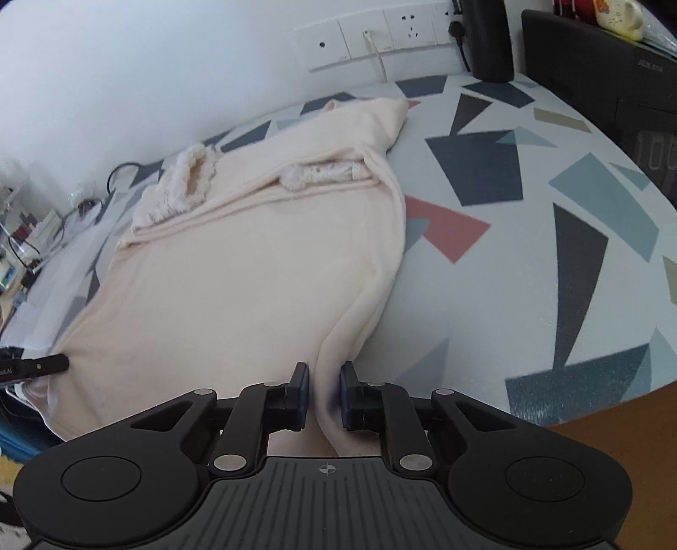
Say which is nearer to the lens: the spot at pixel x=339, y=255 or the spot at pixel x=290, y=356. spot at pixel x=290, y=356
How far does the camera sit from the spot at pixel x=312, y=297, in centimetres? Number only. 20.0
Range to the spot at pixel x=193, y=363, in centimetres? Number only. 20.0
